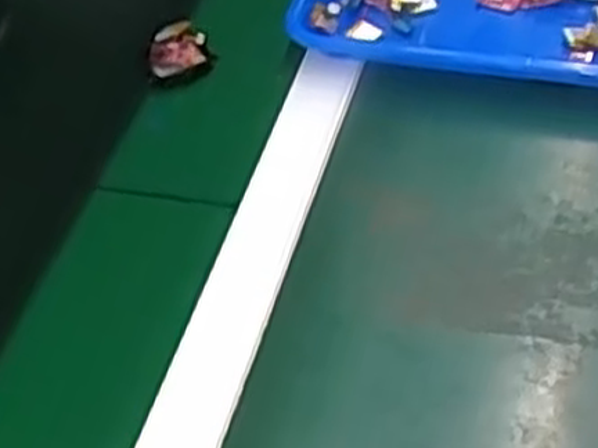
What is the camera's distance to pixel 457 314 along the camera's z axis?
0.531 metres

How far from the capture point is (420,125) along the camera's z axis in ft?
2.153

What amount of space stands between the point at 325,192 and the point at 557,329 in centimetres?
15.8

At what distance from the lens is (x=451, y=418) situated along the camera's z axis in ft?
1.607

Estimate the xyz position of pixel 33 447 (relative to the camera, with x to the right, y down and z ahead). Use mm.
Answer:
(-135, 115, 537)

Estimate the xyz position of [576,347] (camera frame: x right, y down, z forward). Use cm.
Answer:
(14.2, 6.3, 50.4)

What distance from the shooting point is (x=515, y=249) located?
0.554 metres

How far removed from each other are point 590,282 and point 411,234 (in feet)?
0.344

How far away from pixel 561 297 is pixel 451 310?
5.9cm

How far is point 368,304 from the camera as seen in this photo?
53.6 cm

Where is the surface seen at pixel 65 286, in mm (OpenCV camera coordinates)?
(-132, 36, 598)

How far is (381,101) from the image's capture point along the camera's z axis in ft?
2.190

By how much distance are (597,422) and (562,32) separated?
28.9 cm

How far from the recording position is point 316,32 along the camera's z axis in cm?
65.3

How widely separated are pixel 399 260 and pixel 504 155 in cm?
11.6

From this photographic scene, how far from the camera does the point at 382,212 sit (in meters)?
0.581

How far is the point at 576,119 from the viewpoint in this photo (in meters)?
0.639

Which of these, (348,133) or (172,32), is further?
(172,32)

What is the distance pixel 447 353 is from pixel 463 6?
283 millimetres
